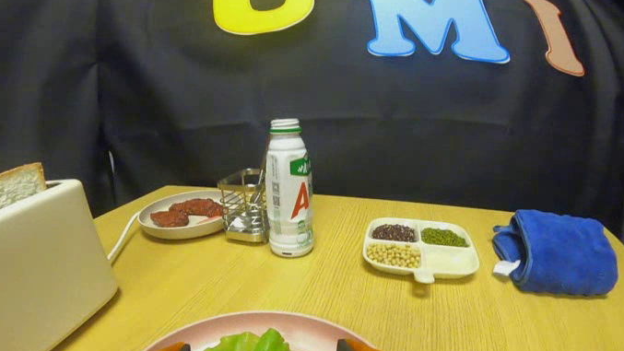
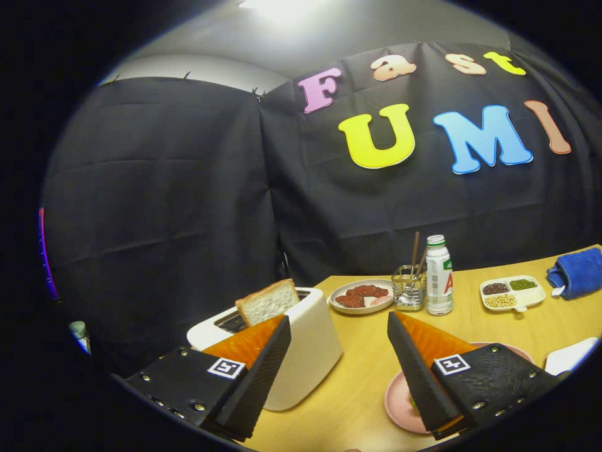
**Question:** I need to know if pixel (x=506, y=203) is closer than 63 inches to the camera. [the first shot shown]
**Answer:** Yes.

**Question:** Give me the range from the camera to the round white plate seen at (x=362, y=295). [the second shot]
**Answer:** 21.7 inches.

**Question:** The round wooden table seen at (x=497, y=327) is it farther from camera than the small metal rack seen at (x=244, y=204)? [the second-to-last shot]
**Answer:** No.

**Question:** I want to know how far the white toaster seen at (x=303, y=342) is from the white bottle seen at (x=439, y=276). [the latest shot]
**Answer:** 11.8 inches.

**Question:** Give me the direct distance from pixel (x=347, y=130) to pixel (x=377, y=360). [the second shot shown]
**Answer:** 36.7 inches.

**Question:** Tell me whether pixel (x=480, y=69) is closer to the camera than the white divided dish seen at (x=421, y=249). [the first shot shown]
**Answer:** No.

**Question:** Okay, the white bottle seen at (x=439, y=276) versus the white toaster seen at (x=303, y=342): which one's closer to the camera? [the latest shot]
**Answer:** The white toaster.

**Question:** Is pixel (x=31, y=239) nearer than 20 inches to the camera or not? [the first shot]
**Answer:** Yes.

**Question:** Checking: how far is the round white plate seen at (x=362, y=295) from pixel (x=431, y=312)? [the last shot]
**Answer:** 9.0 inches.

